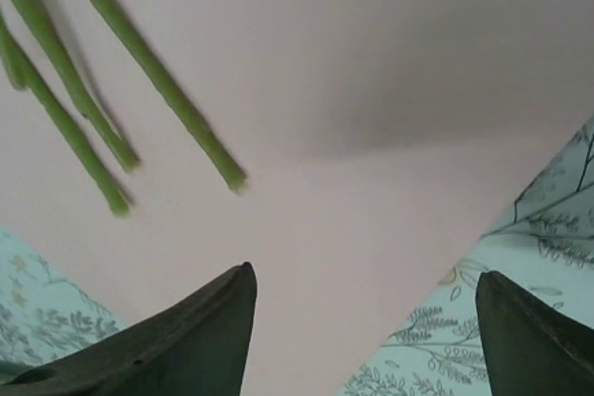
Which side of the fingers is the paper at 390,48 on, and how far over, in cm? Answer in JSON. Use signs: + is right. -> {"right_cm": 0.7}
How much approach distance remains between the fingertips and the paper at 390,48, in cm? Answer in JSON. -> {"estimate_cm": 4.4}
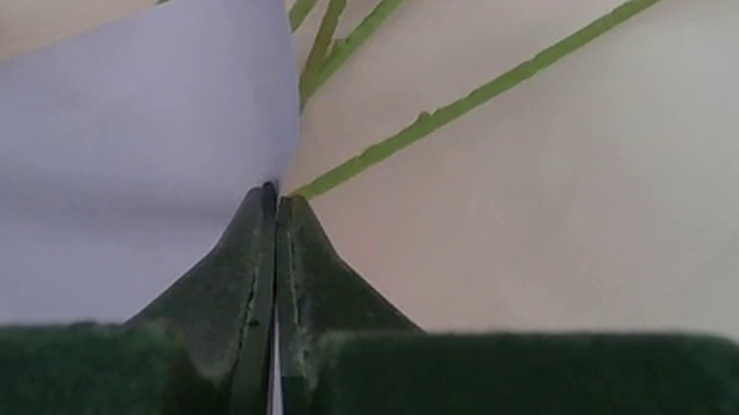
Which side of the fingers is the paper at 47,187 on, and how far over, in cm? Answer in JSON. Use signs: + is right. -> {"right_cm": -6.0}
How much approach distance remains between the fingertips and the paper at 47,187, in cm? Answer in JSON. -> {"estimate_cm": 2.7}
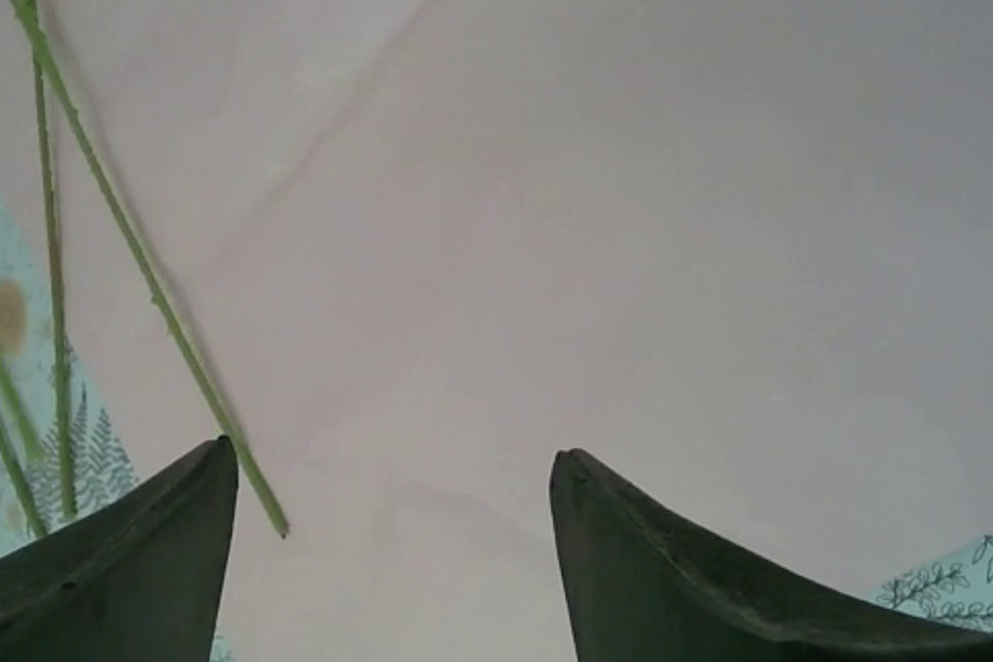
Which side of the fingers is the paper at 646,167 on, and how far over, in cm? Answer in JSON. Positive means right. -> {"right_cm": 8.4}
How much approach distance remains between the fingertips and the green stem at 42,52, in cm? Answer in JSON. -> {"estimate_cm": 34.0}
